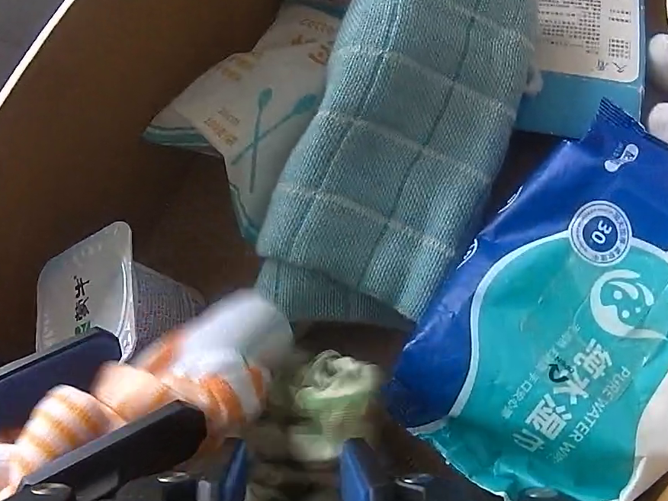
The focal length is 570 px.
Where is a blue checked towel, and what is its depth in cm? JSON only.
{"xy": [382, 189], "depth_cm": 21.9}
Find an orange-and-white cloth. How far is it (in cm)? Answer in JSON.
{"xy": [216, 361], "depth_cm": 18.0}
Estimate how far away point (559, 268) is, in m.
0.172
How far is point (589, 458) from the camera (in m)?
0.156
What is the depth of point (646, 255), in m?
0.160
